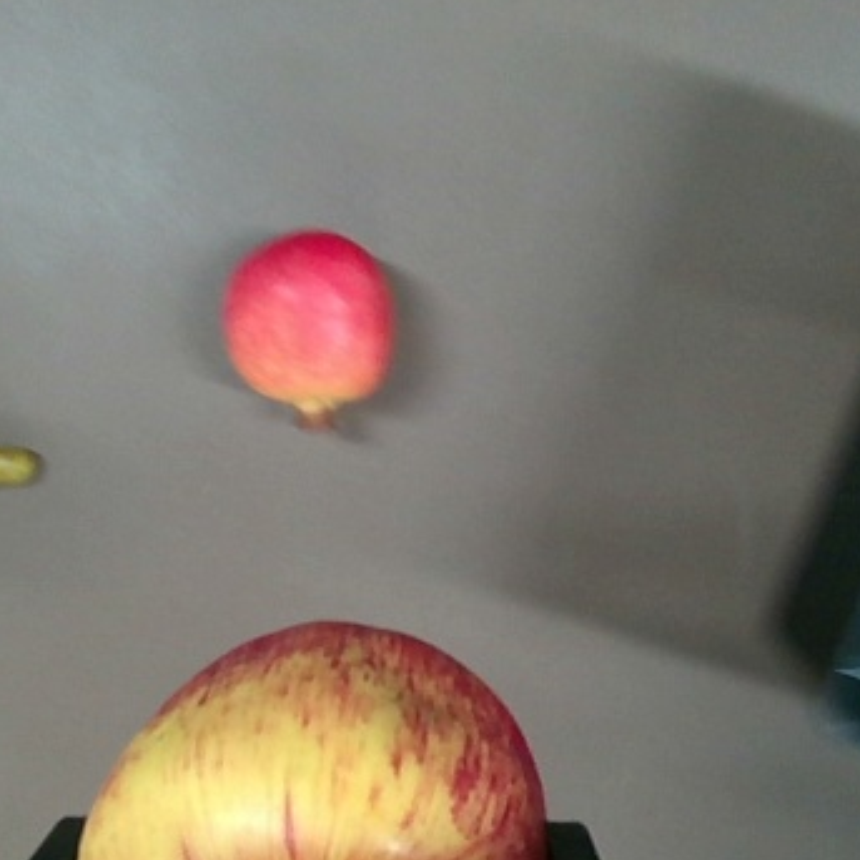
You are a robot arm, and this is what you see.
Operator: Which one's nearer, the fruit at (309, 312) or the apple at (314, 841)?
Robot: the apple
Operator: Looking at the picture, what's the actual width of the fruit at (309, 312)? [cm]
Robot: around 7.3 cm
